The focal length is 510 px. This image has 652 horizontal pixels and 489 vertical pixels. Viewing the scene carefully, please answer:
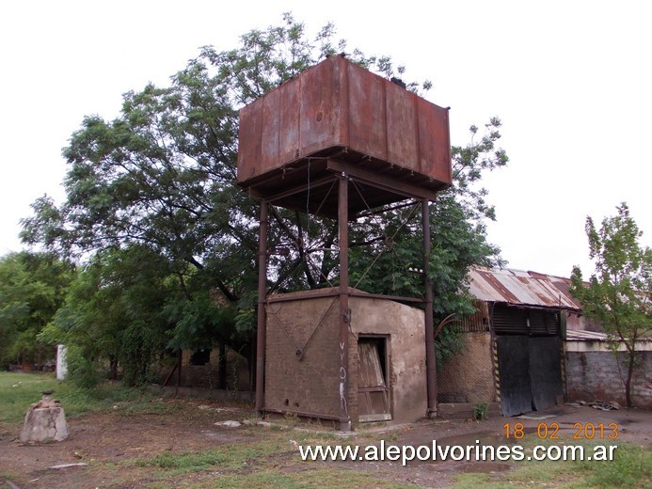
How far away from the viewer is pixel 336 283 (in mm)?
15586

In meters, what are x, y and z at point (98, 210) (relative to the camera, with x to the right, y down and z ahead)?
(-7.38, -1.11, 16.67)

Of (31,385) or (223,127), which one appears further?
(31,385)

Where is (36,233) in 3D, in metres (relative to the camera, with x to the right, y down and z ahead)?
(-9.55, -0.36, 16.95)

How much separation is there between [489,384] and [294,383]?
6.09m

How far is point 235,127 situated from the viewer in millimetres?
17562

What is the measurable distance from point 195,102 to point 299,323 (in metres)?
8.73

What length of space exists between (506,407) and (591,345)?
17.3ft

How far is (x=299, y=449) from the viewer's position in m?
9.64

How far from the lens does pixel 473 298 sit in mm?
15820

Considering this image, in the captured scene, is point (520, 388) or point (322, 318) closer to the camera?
point (322, 318)

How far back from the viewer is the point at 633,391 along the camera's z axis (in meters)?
17.0

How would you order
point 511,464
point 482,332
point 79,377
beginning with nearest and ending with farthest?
1. point 511,464
2. point 482,332
3. point 79,377

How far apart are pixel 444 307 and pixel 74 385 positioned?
16.0 metres

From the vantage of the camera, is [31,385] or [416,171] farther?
[31,385]

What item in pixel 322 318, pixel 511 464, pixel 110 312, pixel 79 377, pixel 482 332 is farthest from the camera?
pixel 110 312

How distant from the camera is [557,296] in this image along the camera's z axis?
78.3 feet

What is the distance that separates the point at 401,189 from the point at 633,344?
368 inches

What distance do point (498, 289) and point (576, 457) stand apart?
12.3 metres

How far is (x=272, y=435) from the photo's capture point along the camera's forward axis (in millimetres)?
11375

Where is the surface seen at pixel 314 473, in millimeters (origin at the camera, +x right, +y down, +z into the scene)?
(-169, 3429, 7703)

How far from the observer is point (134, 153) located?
683 inches

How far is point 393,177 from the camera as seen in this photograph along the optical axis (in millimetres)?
14148
